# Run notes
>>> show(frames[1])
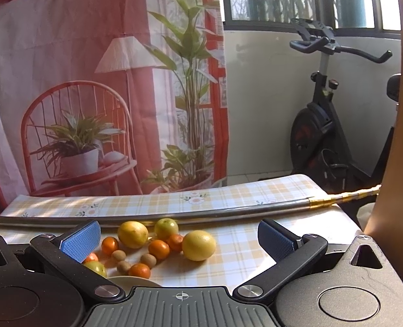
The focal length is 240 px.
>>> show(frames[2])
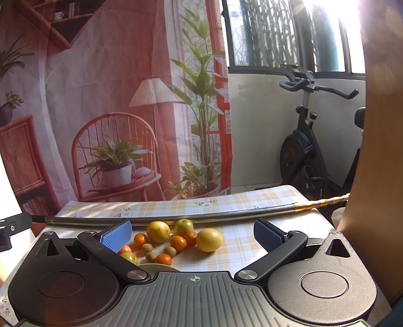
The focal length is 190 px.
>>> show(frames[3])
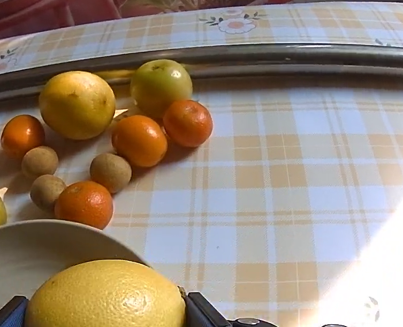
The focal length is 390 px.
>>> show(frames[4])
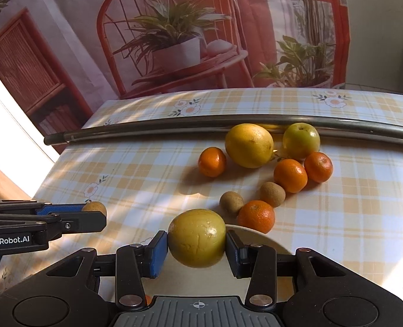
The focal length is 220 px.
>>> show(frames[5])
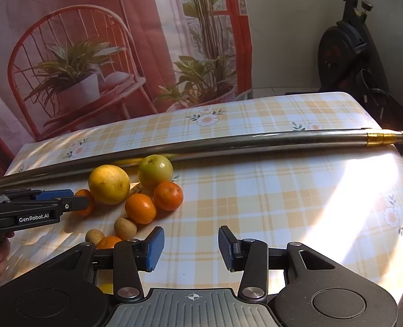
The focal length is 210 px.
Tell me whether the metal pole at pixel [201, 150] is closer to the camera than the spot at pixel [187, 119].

yes

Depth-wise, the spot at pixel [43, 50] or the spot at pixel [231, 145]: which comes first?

the spot at pixel [231, 145]

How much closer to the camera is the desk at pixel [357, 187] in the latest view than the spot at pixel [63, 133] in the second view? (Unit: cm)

39.8 centimeters

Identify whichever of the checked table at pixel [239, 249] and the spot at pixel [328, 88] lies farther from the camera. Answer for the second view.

the spot at pixel [328, 88]

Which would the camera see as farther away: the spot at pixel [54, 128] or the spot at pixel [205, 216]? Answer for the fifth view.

the spot at pixel [54, 128]

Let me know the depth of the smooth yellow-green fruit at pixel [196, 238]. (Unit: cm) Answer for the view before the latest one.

12.2 centimeters

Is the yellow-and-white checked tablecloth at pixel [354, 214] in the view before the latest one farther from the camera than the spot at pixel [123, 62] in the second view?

no

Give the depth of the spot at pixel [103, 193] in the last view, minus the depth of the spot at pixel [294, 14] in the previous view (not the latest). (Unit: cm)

-33.3 centimeters

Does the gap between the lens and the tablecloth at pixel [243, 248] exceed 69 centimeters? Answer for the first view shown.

no

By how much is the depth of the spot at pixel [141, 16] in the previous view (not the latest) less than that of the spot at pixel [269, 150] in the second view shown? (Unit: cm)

102.5 centimeters

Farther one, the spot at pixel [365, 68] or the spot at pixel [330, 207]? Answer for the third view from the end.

the spot at pixel [365, 68]

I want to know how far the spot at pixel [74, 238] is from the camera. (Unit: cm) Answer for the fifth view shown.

24.8 centimeters

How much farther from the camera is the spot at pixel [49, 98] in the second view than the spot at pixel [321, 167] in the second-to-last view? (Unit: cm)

31.9 centimeters

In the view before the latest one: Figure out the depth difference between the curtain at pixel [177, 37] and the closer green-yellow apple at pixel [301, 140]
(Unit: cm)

31.7 centimeters

